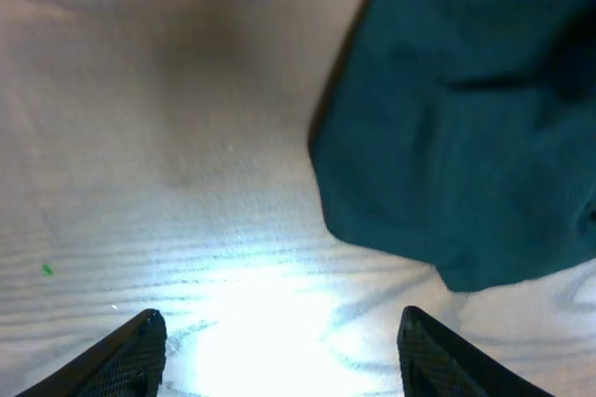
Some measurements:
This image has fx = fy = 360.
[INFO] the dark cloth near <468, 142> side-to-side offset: right: 11.9 centimeters
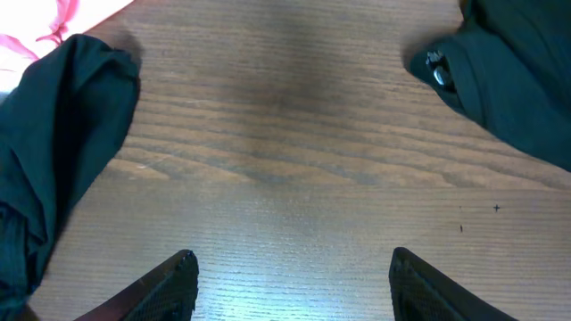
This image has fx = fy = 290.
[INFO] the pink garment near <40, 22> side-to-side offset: left: 20.0 centimeters
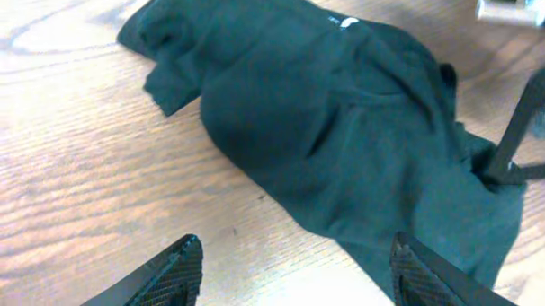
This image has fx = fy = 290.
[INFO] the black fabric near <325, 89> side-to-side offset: right: 3.3 centimeters
